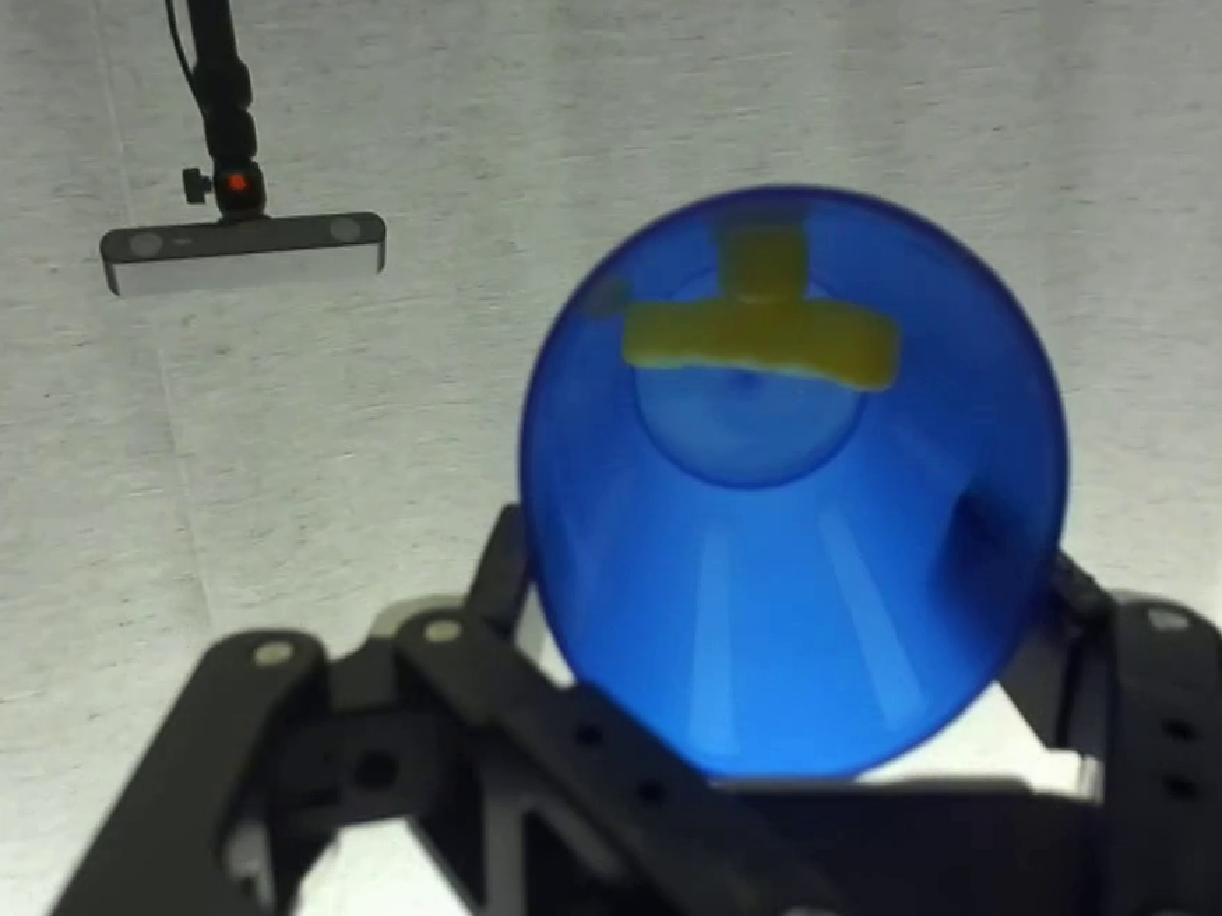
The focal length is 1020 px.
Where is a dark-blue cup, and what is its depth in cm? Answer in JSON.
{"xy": [770, 638], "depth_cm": 15.5}
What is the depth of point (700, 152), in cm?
117.8
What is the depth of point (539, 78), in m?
1.132
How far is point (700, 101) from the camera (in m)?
1.169
